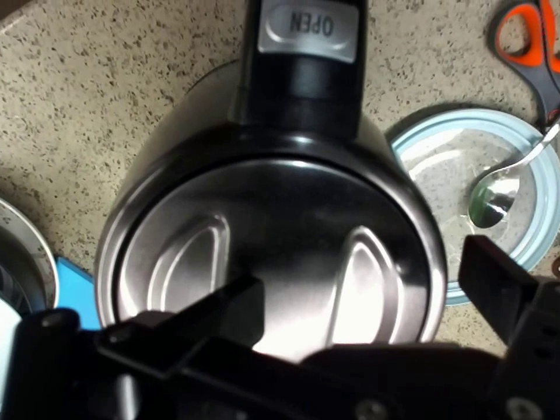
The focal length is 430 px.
How far from the lid located at (x=289, y=245) is the spoon located at (x=493, y=203)?
I'd say 29.4 cm.

From the viewpoint of this shot, is the lid located at (x=289, y=245) under 40 cm away? Answer yes or no.
Yes

The spot at pixel (x=303, y=95) is it farther from camera than the spoon located at (x=493, y=203)? Answer yes or no.
No

Which would the camera see as farther away: the spot at pixel (x=471, y=319) or the spot at pixel (x=116, y=69)?
The spot at pixel (x=471, y=319).

How far back from the lens is the spot at pixel (x=237, y=96)?
It's 13.6 cm away.

What's the distance between the spot at pixel (x=116, y=69) and the spot at pixel (x=237, y=96)?
~24.5 cm

How much distance separates the camera from the spot at pixel (x=248, y=238)?
Looks like 14.3 cm.

I want to know how far the spot at pixel (x=485, y=220) is from the camera.
Somewhere near 38.1 cm.

